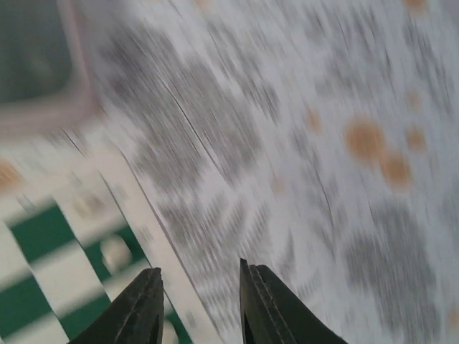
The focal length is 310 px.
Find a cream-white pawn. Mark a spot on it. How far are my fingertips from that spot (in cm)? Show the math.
Where the fingertips would meet: at (208, 284), depth ≈ 9.5 cm
Cream-white pawn: at (115, 250), depth ≈ 22.7 cm
Forward = object depth - fingertip depth = 22.7 - 9.5 = 13.2 cm
Right of the fingertips ≈ -6.6 cm
Down from the fingertips ≈ 2.2 cm
Distance = √(forward² + right² + down²) = √(13.2² + (-6.6)² + 2.2²) = 14.9 cm
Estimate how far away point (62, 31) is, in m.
0.237
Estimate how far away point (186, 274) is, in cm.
23.8
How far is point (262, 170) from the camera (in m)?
0.257
